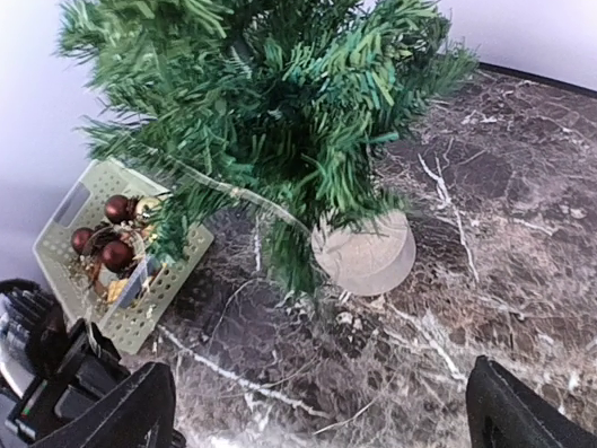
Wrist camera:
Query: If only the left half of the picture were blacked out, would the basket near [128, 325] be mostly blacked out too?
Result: yes
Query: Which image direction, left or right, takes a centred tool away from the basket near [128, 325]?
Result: right
